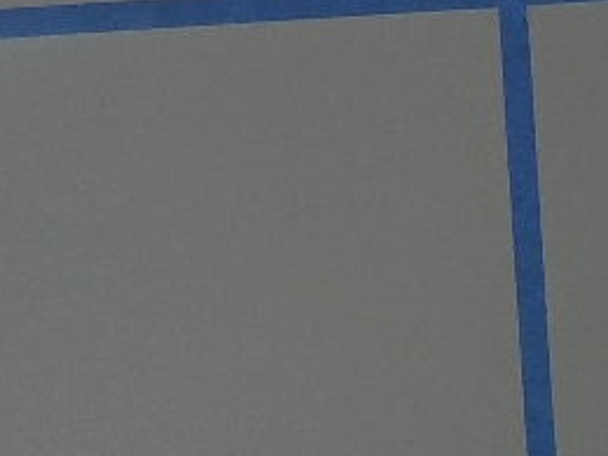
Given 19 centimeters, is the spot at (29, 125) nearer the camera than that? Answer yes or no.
no
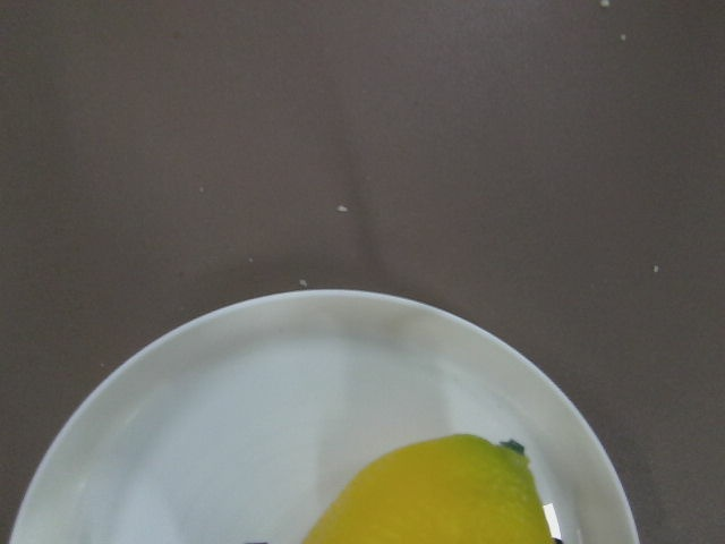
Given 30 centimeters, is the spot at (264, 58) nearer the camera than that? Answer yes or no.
yes
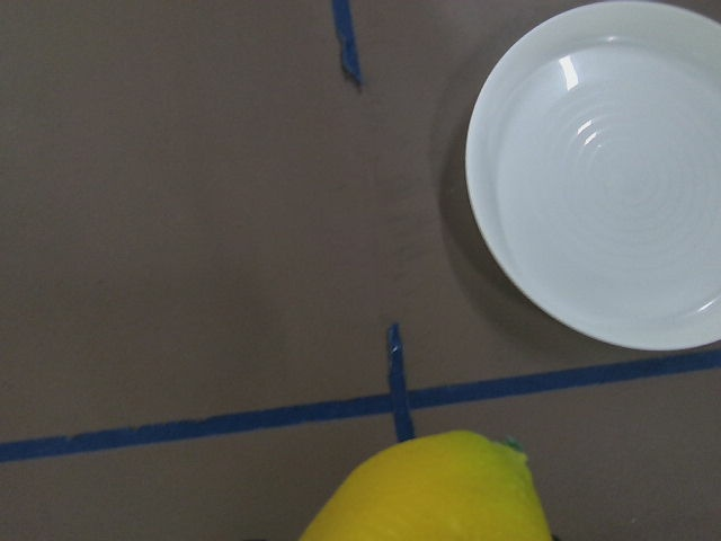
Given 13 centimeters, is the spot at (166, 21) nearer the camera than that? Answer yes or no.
no
